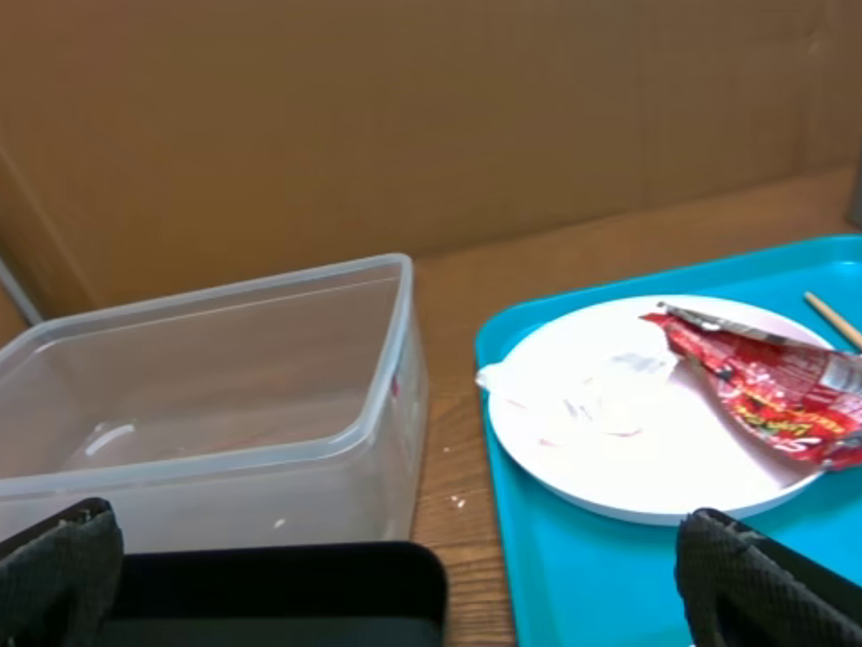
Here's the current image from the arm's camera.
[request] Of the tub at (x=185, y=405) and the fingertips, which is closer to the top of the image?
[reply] the tub at (x=185, y=405)
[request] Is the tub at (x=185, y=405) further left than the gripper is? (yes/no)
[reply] yes
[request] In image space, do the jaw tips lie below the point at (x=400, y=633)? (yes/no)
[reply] no
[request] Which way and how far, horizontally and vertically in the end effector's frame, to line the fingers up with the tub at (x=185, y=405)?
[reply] 0.174 metres left / 0.192 metres down
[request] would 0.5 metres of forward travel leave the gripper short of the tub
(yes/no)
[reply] no
